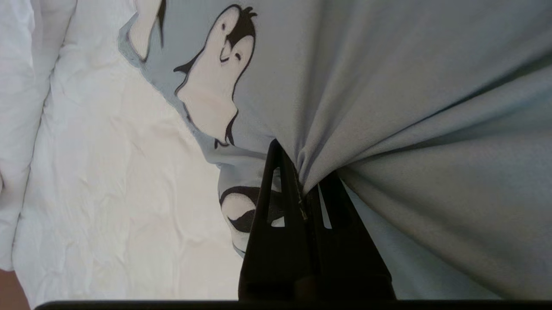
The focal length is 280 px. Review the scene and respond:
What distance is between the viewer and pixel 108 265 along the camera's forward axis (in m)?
0.830

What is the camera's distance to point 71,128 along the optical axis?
2.863 ft

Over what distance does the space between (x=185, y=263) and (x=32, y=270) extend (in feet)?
3.508

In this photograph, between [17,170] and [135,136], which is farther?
[17,170]

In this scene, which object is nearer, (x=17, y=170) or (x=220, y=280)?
(x=220, y=280)

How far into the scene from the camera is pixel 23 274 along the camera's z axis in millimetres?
1260

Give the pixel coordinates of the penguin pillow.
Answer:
(387, 86)

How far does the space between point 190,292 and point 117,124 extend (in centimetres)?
46.5

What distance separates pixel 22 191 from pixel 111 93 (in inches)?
26.97

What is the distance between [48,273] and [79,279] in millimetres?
292

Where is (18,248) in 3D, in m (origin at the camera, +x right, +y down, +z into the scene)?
(-1.162, 0.419, 1.235)

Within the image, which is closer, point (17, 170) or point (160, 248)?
point (160, 248)

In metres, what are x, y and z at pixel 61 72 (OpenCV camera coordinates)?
(-0.636, -0.248, 0.808)

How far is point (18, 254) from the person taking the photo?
4.108ft

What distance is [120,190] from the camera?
75.2 cm

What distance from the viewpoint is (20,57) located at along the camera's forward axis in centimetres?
76.8

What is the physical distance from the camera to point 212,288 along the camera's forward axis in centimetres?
58.3

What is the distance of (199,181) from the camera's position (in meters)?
0.571
